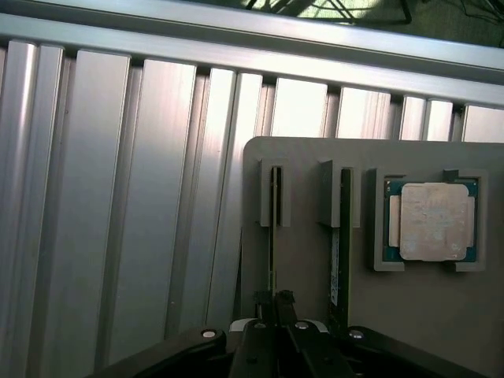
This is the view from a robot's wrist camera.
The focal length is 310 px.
**Question:** In the real world, how wide is the square silver processor? Reply in plain English.
**Answer:** For the square silver processor, the width is 4.9 cm.

**Question:** How much distance separates the camera from the square silver processor? Reply in plain English.
**Answer:** In camera coordinates, the square silver processor has a depth of 17.3 cm.

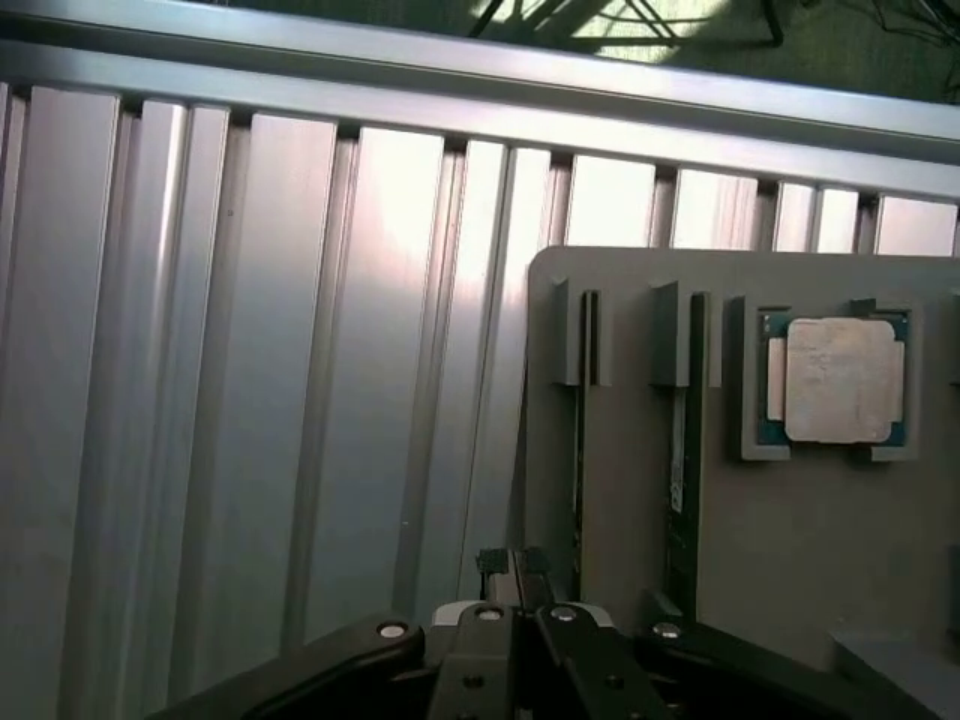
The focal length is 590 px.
**Question:** How much distance separates the camera from the square silver processor? Reply in plain English.
**Answer:** In camera coordinates, the square silver processor has a depth of 20.5 cm.

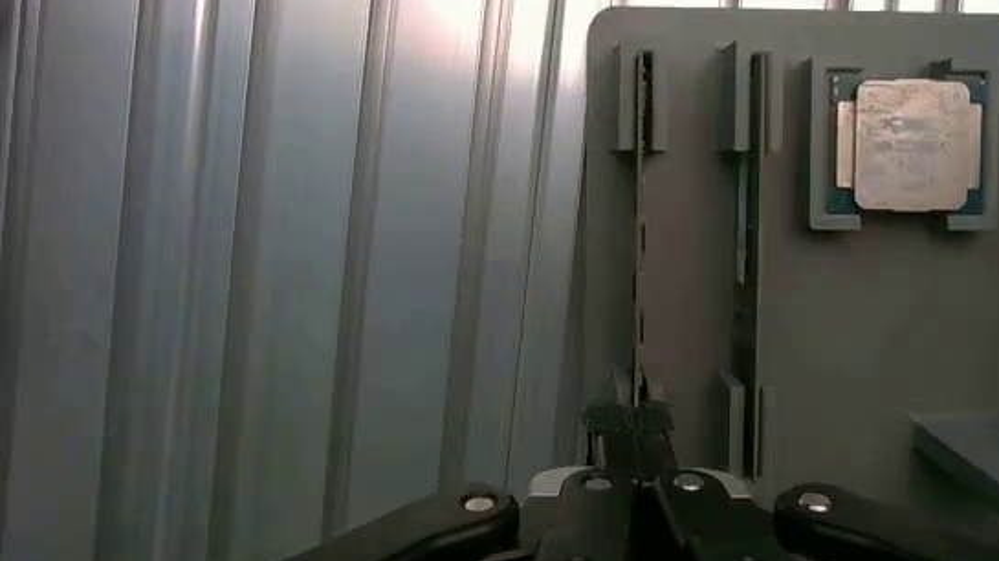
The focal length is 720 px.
**Question:** How much distance separates the camera from the square silver processor? Reply in plain English.
**Answer:** In camera coordinates, the square silver processor has a depth of 23.9 cm.

